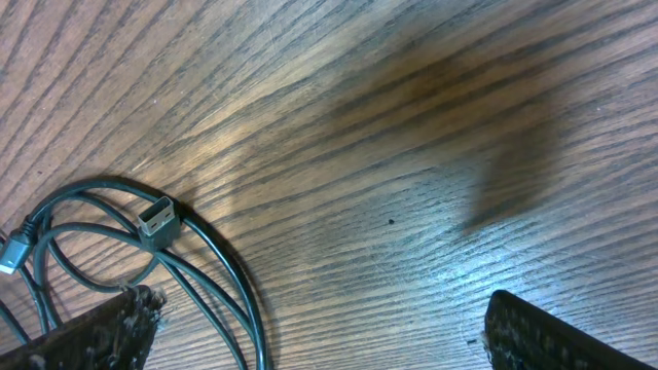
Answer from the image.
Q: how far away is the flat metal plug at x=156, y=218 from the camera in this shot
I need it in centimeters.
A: 12.7
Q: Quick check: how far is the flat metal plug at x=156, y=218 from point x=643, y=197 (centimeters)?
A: 16.0
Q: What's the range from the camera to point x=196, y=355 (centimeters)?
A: 18.2
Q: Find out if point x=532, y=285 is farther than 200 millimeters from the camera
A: no
